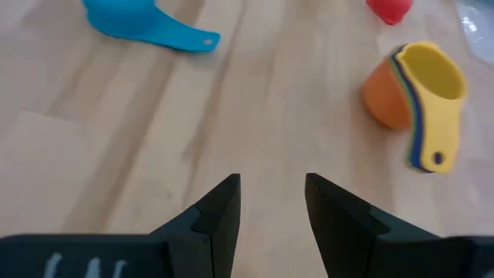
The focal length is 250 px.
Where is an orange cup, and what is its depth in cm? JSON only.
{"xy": [384, 96], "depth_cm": 24.6}
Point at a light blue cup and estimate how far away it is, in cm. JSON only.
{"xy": [131, 19], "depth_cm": 22.6}
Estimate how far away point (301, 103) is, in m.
0.255
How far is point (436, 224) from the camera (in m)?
0.232
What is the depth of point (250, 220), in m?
0.192
